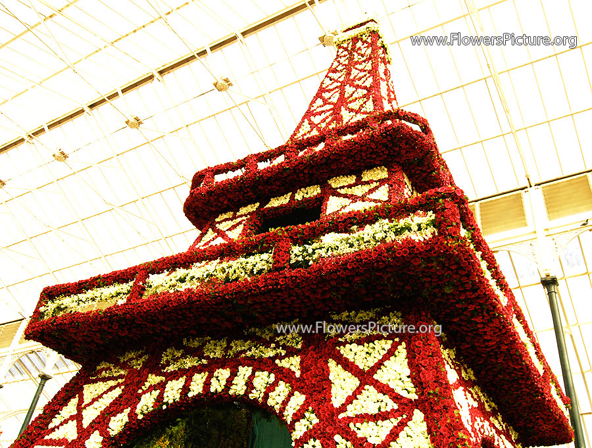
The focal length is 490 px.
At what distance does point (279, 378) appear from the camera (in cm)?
920

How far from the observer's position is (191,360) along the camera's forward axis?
409 inches

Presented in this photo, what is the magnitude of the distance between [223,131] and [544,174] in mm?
19430

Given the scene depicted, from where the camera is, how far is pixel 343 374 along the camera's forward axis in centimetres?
875

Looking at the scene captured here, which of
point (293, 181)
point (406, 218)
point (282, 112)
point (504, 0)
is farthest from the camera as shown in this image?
point (282, 112)

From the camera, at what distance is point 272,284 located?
362 inches

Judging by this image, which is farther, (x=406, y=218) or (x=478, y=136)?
(x=478, y=136)

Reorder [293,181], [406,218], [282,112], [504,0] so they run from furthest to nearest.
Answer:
[282,112] > [504,0] > [293,181] > [406,218]

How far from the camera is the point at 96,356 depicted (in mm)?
11594

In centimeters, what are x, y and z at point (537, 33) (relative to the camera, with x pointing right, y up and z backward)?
(1266, 1002, -2562)

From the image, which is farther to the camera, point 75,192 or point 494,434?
point 75,192

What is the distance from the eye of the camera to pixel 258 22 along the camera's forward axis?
2681cm

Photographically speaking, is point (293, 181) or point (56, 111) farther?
point (56, 111)

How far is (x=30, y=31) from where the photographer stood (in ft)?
81.1

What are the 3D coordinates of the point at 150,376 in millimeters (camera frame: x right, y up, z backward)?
(-3137, -3286, -10508)

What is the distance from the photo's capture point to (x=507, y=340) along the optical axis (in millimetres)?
9312

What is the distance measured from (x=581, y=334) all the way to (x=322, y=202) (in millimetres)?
22763

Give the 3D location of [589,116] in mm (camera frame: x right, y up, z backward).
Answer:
(15913, 5858, -26500)

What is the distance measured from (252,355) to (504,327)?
15.9 feet

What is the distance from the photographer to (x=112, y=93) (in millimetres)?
29375

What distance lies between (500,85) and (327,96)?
10.4 metres

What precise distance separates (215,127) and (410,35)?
12822mm

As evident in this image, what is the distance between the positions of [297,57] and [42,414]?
2299 cm
